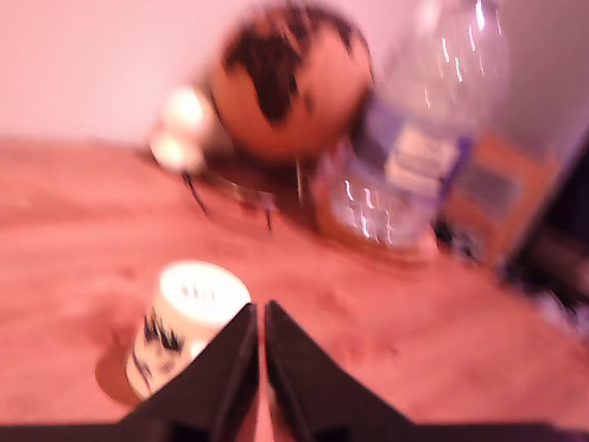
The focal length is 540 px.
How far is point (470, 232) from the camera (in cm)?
115.1
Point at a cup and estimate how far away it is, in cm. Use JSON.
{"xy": [181, 326], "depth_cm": 37.3}
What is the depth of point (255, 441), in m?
0.397
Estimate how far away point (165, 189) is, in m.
0.756
